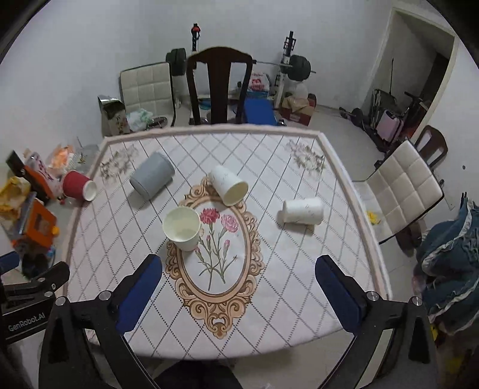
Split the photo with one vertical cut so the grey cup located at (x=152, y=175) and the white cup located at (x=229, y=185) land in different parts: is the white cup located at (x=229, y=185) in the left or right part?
Right.
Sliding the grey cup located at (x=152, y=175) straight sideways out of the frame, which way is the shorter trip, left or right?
Left.
